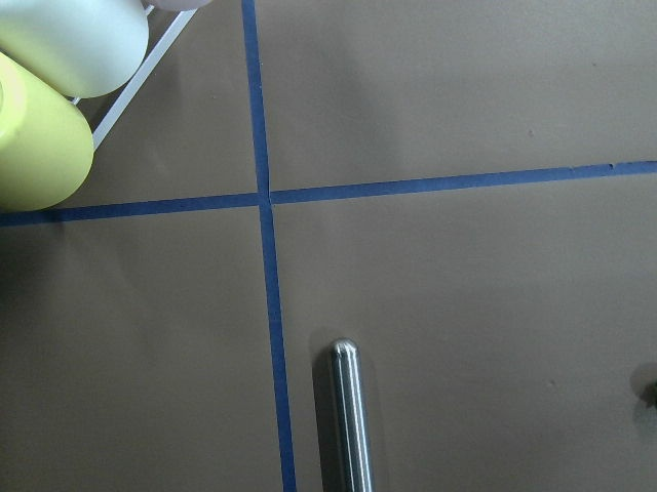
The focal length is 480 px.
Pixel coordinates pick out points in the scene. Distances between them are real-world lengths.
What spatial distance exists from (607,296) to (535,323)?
0.193 ft

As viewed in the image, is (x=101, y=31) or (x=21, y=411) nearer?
(x=101, y=31)

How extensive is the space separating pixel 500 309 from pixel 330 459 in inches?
6.76

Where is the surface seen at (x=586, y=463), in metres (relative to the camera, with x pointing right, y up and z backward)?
(0.197, -0.165, -0.363)

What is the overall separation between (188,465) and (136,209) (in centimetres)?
19.6

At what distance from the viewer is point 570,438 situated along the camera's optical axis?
0.363 meters

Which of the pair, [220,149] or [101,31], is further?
[220,149]

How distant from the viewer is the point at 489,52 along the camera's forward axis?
0.360m

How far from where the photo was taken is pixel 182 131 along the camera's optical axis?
357 millimetres

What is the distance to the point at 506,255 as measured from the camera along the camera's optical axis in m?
0.361

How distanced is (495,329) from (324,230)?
0.149 metres

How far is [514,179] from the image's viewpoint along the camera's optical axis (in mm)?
361

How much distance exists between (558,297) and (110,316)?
0.338 metres

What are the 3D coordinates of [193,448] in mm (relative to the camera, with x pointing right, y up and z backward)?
(-102, -150, -358)

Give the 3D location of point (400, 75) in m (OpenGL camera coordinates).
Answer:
(0.054, 0.131, -0.359)

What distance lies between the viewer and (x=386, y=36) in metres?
0.359

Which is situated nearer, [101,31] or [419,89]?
[101,31]

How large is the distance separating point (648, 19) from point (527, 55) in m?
0.098

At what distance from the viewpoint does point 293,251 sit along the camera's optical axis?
1.177 feet

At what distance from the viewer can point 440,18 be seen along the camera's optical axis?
0.359 m

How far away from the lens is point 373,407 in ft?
1.183
